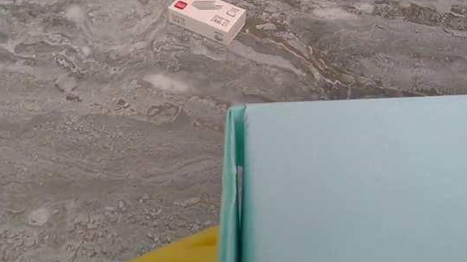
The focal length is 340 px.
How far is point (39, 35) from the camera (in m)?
0.268
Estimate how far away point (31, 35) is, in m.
0.267
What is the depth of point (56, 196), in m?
0.196
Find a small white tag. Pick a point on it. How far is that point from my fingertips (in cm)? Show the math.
Where the fingertips would meet: at (243, 245), depth ≈ 9.3 cm
Small white tag: at (206, 15), depth ≈ 26.5 cm
Ahead = object depth - fingertip depth = 26.5 - 9.3 = 17.2 cm
Right of the fingertips ≈ -2.6 cm
Down from the fingertips ≈ -11.3 cm
Total distance = sqrt(ahead^2 + right^2 + down^2) = sqrt(17.2^2 + (-2.6)^2 + (-11.3)^2) = 20.7 cm
